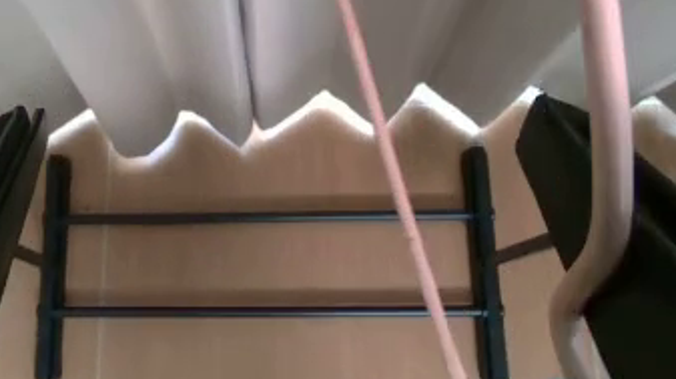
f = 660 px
please estimate depth for the point at [231, 139]
Reply in plain English.
Answer: The point at [231, 139] lies at roughly 113.2 centimetres from the camera.
The point at [488, 217]: how much farther than the point at [235, 77]? Reply in plain English.
Answer: Taking the point at [235, 77] as the reference, the point at [488, 217] is farther away by 32.6 centimetres.
From the camera, how far is the point at [151, 317]? Reply in plain English.
Answer: The z-distance from the camera to the point at [151, 317] is 113.0 centimetres.
Estimate the distance between the camera and the point at [428, 153]. Reply in plain English.
Answer: The depth of the point at [428, 153] is 124.9 centimetres.
Depth estimate for the point at [59, 353], please. Reply in plain English.
Answer: Along the camera's viewing axis, the point at [59, 353] is 109.1 centimetres out.
